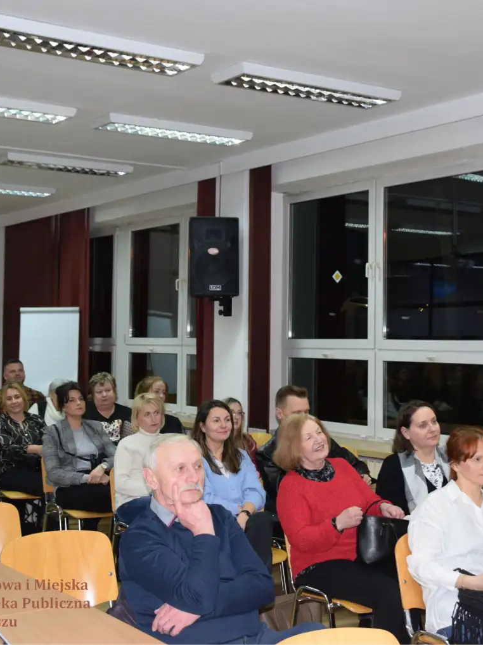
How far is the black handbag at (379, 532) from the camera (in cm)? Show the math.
Edge pixels: (382, 500), (365, 564)
Real size ≈ 27.8 cm
Apparent size = √((382 - 365)² + (564 - 500)²) = 66 px
Focal length ≈ 880 px
Distance from the camera = focal length · real size / apparent size = 880 · 27.8 / 66 = 370.7 cm
